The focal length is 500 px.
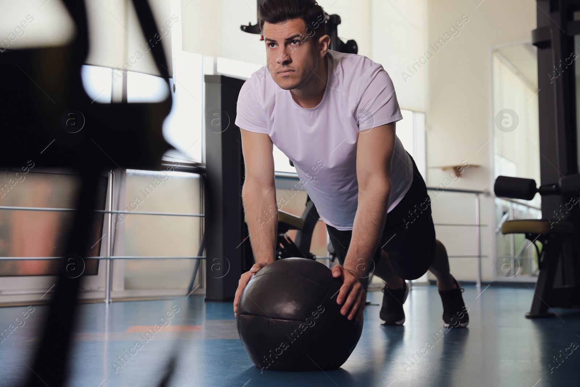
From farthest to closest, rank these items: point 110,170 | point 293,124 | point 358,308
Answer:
point 293,124
point 358,308
point 110,170

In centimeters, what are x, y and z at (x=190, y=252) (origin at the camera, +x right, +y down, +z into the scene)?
(-80, 48, 405)

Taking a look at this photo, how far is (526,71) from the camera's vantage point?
6035 millimetres

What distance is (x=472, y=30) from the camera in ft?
19.1

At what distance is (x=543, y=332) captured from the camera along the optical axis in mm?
2080

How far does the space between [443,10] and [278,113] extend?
536cm

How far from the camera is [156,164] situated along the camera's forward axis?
350 mm

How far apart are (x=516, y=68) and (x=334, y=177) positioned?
5247mm

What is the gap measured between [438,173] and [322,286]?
5.13m

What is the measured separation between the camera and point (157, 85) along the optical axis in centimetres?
35

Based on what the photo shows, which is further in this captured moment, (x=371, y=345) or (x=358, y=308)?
(x=371, y=345)

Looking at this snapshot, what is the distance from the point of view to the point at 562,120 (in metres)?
3.34

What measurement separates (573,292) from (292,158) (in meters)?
2.47

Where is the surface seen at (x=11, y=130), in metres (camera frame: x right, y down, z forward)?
(-0.17, -0.04, 0.31)

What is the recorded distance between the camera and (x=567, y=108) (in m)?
3.34

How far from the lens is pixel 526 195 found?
294 cm

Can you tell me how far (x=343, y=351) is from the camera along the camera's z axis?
1247mm

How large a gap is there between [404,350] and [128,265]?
265 cm

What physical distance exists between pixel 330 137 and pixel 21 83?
116 cm

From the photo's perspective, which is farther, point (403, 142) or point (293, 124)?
point (403, 142)

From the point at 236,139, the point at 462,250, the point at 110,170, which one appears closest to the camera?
the point at 110,170

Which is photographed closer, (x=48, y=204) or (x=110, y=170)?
(x=110, y=170)

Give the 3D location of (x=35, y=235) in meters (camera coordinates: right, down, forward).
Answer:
(-1.65, 0.27, 3.26)
